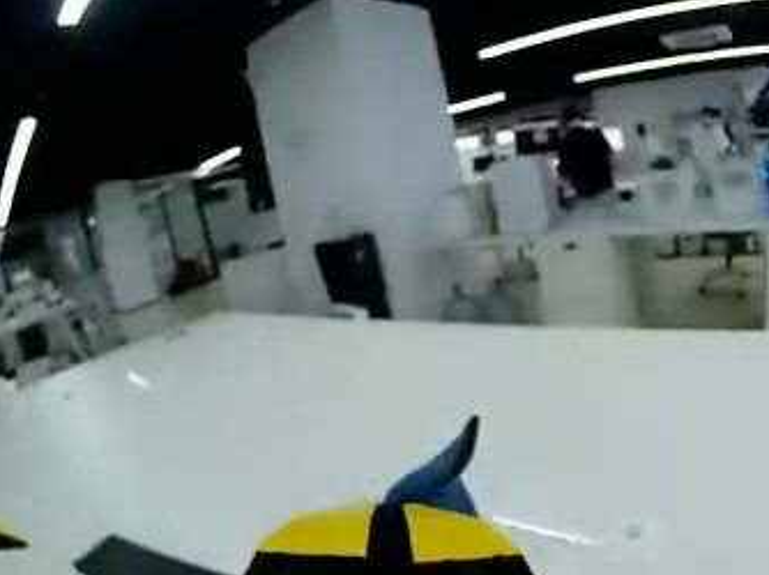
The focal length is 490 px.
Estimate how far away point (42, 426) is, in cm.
102.0
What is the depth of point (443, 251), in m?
3.321
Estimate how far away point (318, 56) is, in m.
2.911
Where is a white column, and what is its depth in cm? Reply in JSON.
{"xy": [346, 81], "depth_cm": 285.3}
